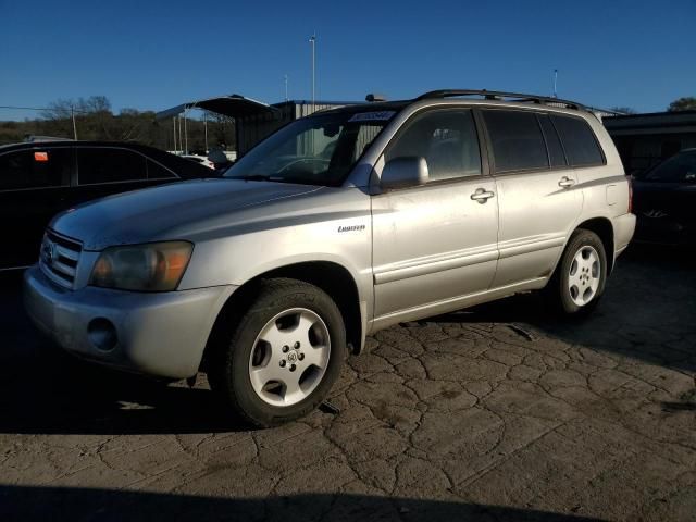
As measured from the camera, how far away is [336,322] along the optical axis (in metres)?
3.10

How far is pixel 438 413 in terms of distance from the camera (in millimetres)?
3182

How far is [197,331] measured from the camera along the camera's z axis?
8.80 feet

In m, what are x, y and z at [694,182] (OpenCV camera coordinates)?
(4.27, -0.97, 7.12)

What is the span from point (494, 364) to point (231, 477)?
2.03 m

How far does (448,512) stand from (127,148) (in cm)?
533

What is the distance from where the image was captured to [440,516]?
2.28m

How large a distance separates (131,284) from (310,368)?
1.03 meters

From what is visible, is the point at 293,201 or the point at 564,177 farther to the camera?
the point at 564,177

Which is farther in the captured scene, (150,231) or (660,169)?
(660,169)

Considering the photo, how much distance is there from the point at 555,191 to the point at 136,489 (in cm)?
344

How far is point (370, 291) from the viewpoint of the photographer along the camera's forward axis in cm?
328

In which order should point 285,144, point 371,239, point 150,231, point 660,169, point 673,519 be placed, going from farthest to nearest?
point 660,169, point 285,144, point 371,239, point 150,231, point 673,519

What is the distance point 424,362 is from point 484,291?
0.65 meters

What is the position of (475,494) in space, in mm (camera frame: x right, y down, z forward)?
(537, 980, 2426)

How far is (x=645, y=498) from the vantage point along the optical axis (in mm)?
2398

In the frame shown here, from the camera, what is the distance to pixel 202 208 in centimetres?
296

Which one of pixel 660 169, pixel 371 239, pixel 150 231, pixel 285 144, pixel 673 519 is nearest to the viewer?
pixel 673 519

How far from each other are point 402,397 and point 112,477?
1.61 meters

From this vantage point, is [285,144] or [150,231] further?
[285,144]

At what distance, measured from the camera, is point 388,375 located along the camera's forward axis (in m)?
3.72

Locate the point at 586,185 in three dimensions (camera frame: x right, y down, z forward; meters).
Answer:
(1.91, -0.60, 4.61)

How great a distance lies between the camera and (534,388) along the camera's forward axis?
3516mm
